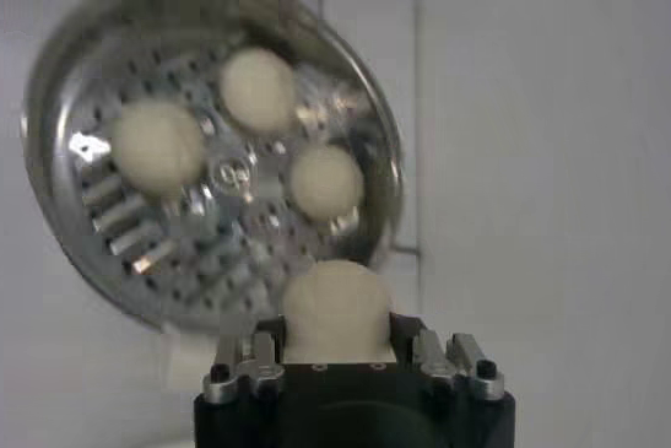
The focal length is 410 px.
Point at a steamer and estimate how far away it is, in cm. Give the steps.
Position in the image: (85, 232)
Endpoints: (26, 166), (402, 166)
Span in pixels = 402 − 26 = 376 px
Real span ≈ 29.1 cm
Depth = focal length × real span / span in pixels = 410 × 29.1 / 376 = 31.7 cm
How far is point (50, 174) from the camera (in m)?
0.296
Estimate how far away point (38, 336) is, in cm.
41.3
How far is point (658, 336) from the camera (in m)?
0.366
